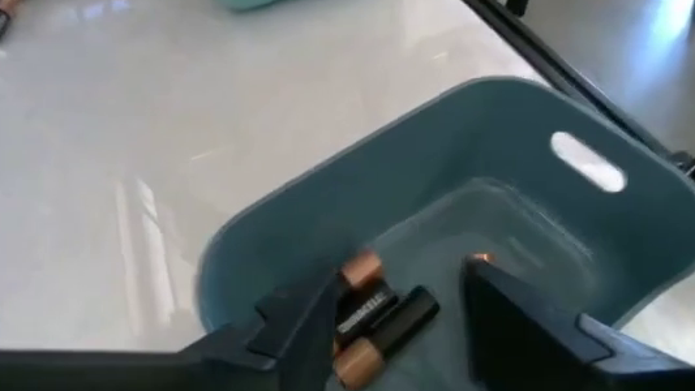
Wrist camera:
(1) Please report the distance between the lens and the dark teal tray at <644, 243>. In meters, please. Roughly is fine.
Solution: About 0.16 meters from the camera.
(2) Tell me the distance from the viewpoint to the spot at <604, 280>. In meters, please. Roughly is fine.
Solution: 0.17 meters or so.
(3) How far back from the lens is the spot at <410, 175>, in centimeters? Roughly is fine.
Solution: About 18 centimeters.
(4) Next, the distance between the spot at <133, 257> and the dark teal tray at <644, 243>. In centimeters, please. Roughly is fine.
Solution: Just about 23 centimeters.
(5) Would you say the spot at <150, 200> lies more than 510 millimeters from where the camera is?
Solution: Nope.
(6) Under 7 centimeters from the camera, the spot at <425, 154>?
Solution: Nope.
